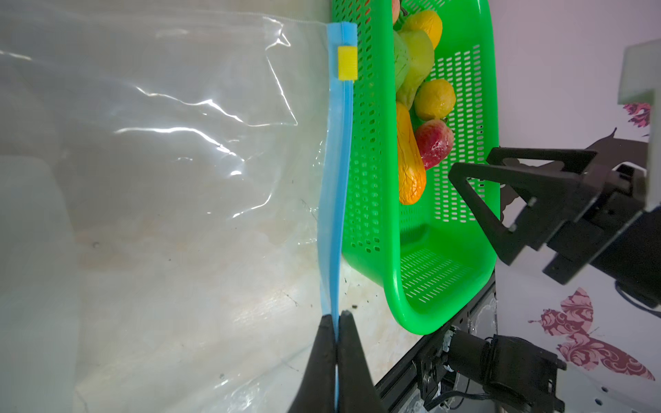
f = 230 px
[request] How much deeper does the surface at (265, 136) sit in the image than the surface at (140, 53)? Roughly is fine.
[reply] ~6 centimetres
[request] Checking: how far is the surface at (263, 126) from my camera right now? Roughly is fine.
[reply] ~20 centimetres
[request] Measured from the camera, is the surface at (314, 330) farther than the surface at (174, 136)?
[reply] yes
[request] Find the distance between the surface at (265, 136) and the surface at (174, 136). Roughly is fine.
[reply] ~7 centimetres
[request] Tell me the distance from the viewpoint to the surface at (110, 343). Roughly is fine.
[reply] ~14 centimetres
